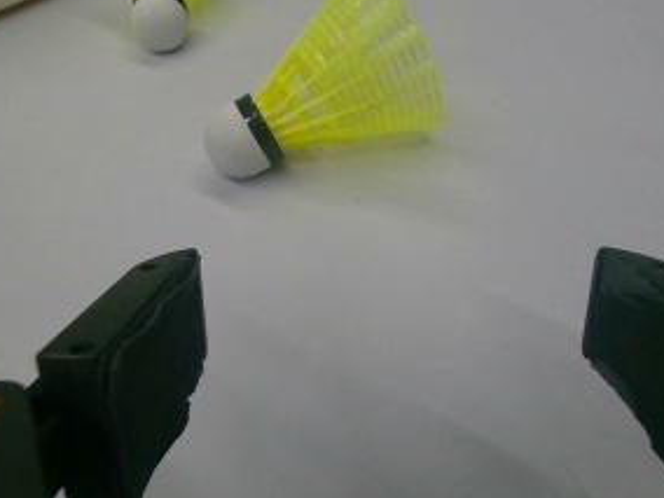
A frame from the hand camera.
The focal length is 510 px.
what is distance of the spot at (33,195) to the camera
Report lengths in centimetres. The camera is 19.5 cm from the spot at (33,195).
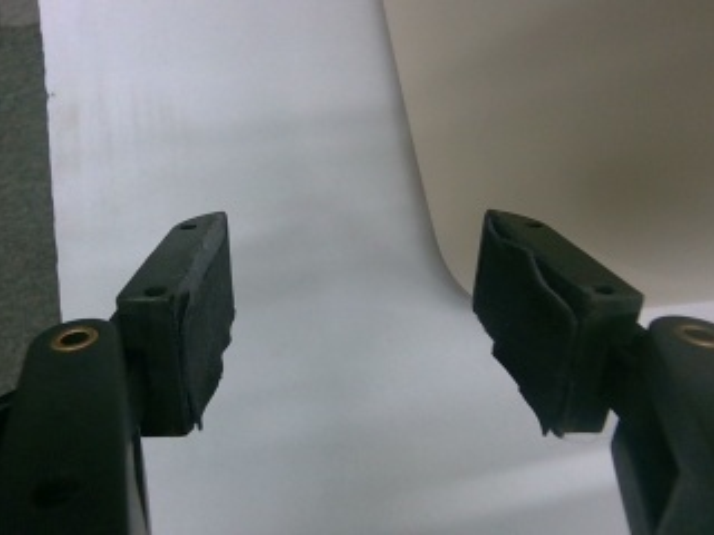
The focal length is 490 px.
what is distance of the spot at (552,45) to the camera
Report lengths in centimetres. The camera is 20.9 cm from the spot at (552,45).
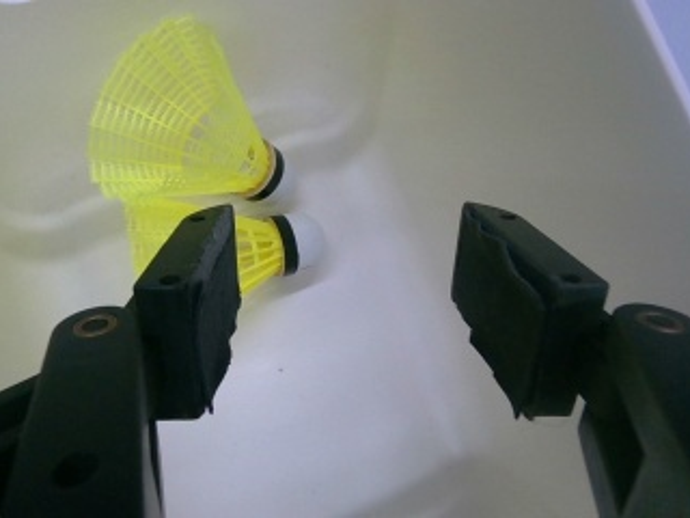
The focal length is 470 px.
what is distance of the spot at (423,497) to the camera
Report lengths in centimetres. The camera is 21.4 cm from the spot at (423,497).
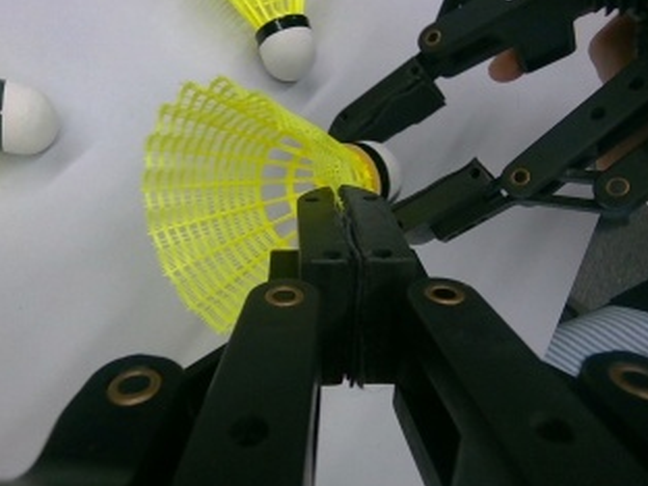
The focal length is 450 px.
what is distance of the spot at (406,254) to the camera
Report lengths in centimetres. The camera is 8.8 cm from the spot at (406,254).
